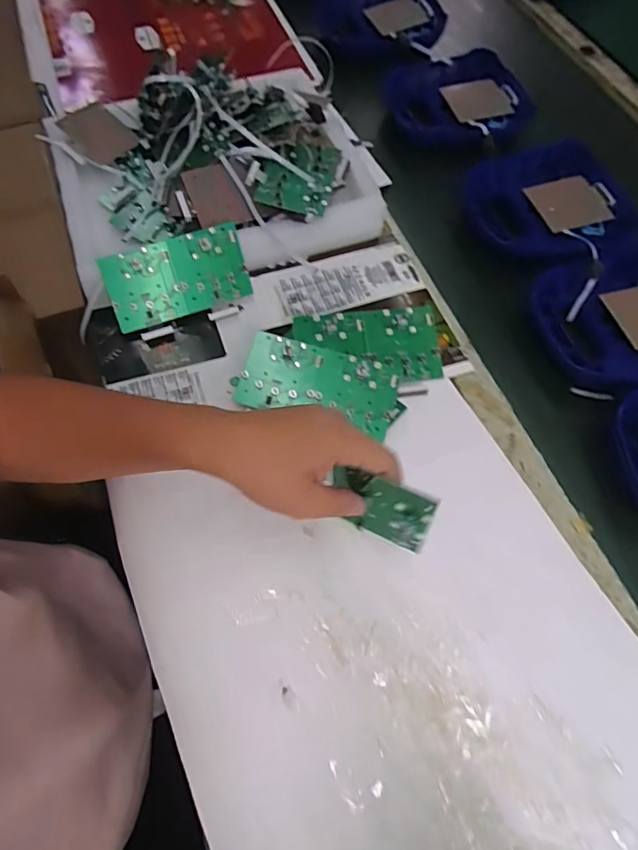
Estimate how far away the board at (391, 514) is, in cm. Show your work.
Edges: (331, 480), (432, 521)
Actual size ≈ 8.6 cm
Size in the image = √((432 - 331)² + (521 - 480)²) = 109 px
Focal length ≈ 500 px
Distance = focal length · actual size / size in the image = 500 · 8.6 / 109 = 39.4 cm
